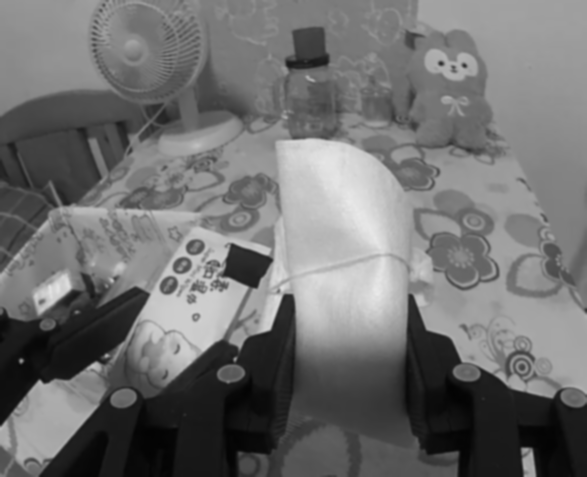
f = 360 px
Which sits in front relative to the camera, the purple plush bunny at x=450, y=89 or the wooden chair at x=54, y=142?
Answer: purple plush bunny
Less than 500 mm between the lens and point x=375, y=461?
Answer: Yes
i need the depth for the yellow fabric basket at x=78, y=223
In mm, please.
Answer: 329
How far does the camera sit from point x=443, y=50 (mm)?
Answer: 494
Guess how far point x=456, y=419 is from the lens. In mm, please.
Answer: 65
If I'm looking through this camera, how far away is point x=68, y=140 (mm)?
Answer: 854
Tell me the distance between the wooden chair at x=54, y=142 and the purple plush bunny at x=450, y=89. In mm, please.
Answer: 1040
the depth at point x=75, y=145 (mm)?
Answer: 861
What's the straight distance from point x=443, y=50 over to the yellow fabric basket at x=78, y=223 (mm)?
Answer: 580
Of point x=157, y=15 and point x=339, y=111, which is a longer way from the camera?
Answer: point x=339, y=111
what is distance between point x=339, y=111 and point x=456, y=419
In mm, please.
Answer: 682
